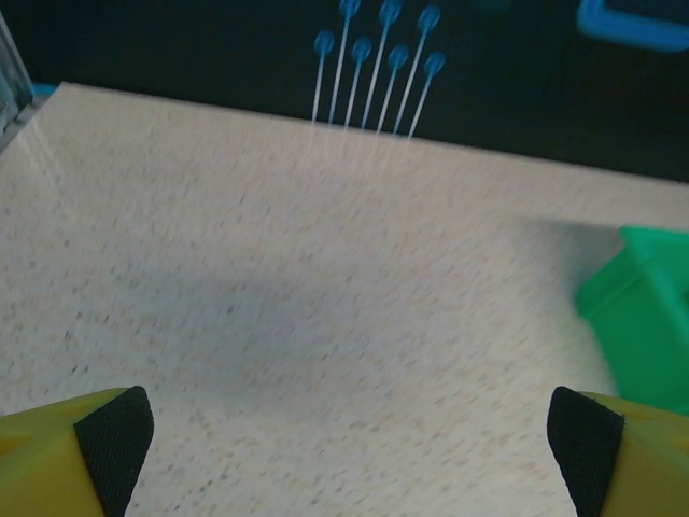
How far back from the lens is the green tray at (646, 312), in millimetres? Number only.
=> 297
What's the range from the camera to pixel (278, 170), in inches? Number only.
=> 15.9
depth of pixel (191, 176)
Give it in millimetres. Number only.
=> 379
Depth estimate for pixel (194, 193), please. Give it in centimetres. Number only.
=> 36.7
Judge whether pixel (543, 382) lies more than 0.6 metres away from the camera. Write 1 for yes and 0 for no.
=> 0
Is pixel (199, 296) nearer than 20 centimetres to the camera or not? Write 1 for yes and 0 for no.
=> 0
